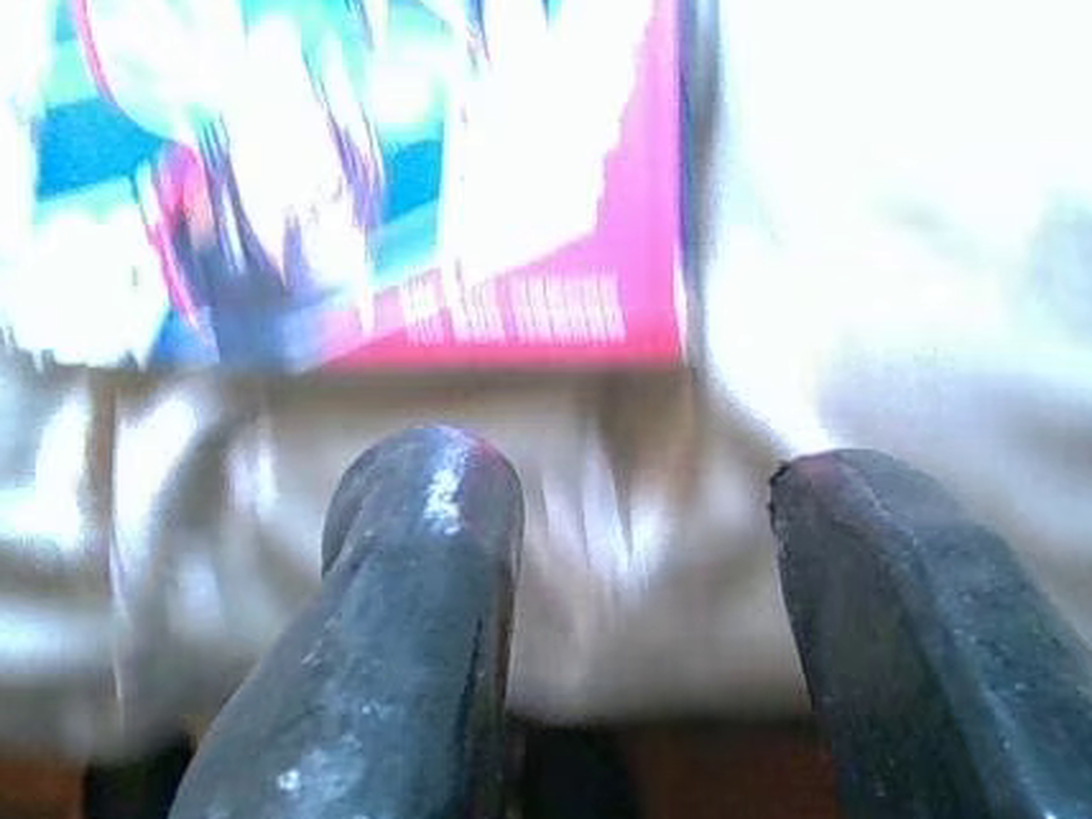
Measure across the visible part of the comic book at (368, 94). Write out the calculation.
True size ≈ 15.9 cm
Opposite edges: (34, 94), (679, 94)
Size in the image = 679 - 34 = 645 px
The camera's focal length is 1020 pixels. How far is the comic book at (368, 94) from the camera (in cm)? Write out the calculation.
Distance = focal length · true size / size in the image = 1020 · 15.9 / 645 = 25.1 cm
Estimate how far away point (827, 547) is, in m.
0.089
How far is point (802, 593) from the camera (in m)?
0.101
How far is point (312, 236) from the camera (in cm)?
23.3
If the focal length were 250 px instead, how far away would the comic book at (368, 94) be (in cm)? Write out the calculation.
Distance = focal length · true size / size in the image = 250 · 15.9 / 645 = 6.2 cm
